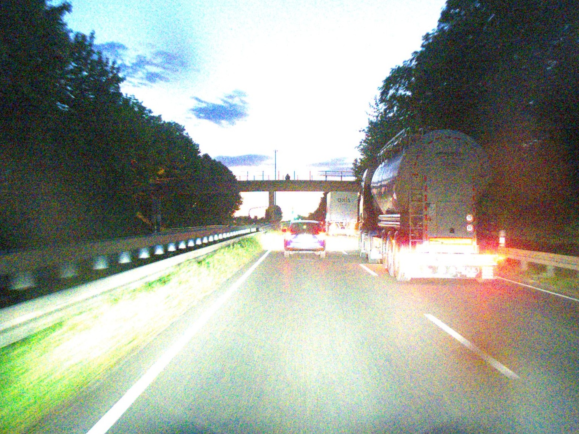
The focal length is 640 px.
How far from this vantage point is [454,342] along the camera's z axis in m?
7.81

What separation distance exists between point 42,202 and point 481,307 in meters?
39.8

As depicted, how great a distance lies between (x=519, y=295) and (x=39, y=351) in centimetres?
1028

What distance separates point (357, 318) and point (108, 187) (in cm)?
4666

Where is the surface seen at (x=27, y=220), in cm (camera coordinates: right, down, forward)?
(-1697, 25, 4199)

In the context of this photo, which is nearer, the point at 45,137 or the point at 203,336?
the point at 203,336

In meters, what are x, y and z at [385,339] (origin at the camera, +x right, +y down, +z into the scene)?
(1.21, 1.46, 7.92)

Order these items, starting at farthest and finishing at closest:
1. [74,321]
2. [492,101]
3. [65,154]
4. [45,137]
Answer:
[65,154]
[45,137]
[492,101]
[74,321]

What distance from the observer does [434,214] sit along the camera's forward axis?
49.9 ft

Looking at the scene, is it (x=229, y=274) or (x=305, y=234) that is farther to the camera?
(x=305, y=234)

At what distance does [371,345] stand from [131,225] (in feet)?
201

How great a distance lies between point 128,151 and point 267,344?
39.3 meters

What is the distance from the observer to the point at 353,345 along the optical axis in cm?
760

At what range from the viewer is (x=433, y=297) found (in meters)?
12.4

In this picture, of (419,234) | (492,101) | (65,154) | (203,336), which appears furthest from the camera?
(65,154)

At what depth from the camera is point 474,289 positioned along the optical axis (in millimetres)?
14444

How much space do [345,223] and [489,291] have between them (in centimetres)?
4462

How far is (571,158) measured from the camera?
954 inches

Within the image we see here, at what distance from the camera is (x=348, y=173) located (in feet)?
239

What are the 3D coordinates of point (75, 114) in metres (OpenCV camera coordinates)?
(-14.53, -6.60, 43.90)

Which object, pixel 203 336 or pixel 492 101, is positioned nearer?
pixel 203 336

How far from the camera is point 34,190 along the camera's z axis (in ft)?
136

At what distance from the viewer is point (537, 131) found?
83.4ft
